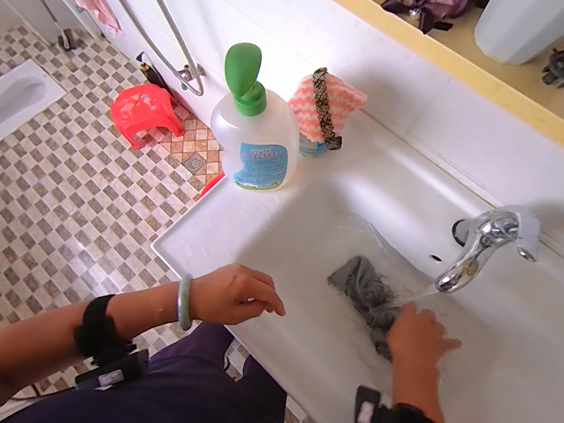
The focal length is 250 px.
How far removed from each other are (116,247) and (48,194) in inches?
20.68

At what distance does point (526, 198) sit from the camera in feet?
1.32

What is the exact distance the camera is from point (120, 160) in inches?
58.44

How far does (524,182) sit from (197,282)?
1.672 ft

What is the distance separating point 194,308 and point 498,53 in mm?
391

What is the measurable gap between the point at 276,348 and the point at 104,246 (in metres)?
1.33

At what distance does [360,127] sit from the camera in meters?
0.48

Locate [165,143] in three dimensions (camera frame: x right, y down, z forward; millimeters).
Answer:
(-701, -412, 1527)

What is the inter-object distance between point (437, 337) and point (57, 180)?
6.185 ft

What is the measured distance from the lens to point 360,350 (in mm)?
511

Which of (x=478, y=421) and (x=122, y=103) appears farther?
(x=122, y=103)

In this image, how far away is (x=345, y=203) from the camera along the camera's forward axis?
54.8 centimetres

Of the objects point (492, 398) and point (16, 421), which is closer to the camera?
point (16, 421)

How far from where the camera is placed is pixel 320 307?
21.39 inches

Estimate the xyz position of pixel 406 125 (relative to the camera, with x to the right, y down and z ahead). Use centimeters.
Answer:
(22.6, -15.6, 45.8)

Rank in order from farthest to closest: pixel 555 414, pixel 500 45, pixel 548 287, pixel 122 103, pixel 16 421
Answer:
pixel 122 103 → pixel 548 287 → pixel 555 414 → pixel 500 45 → pixel 16 421

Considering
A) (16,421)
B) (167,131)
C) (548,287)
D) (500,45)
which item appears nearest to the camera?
(16,421)

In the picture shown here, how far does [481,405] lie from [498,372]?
0.07 meters

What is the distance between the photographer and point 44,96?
188.7cm

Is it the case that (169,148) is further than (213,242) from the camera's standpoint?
Yes

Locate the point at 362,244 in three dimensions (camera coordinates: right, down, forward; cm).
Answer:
(17.9, 7.3, 56.0)

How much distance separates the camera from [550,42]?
18.9 cm

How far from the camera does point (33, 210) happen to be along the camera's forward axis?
141.4 centimetres
